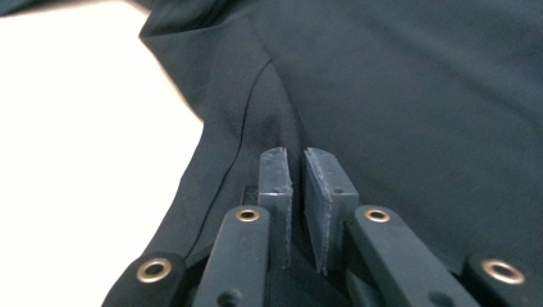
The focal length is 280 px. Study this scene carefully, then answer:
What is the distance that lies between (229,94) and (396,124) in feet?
0.325

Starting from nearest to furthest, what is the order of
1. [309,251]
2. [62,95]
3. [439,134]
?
[309,251], [439,134], [62,95]

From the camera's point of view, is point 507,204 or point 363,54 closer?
point 507,204

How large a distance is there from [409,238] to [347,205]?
0.062 ft

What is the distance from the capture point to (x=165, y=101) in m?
0.185

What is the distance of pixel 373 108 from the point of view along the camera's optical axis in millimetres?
162

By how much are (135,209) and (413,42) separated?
198 mm

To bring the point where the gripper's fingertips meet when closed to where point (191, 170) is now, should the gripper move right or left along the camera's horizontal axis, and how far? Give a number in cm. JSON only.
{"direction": "left", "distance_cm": 5.3}

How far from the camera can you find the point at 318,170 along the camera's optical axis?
0.092m

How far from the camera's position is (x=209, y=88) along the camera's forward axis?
0.181m

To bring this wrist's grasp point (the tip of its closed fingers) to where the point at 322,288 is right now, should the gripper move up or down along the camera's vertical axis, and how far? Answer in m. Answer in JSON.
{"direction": "down", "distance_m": 0.040}

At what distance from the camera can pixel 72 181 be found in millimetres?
162

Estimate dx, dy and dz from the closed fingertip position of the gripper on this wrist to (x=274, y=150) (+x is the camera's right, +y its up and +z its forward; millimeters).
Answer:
(-7, 8, 11)

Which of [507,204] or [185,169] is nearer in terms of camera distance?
[507,204]

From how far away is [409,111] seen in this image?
0.157 meters

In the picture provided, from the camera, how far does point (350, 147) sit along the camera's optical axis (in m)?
0.150

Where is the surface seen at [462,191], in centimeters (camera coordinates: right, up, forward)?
(8.3, -1.7, 12.0)

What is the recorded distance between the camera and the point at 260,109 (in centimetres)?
16.4

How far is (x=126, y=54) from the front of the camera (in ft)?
0.697

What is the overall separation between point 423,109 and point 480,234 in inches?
2.99

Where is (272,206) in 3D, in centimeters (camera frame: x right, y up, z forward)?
(0.0, -1.5, 7.9)

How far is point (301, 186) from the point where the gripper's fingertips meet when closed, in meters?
0.019

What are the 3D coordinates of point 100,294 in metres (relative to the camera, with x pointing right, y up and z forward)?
(-0.081, -0.067, 0.130)

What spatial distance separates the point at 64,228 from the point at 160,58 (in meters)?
0.125

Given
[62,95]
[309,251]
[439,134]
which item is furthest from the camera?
[62,95]

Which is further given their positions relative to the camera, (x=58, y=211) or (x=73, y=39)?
(x=73, y=39)

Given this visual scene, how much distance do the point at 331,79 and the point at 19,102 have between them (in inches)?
8.57
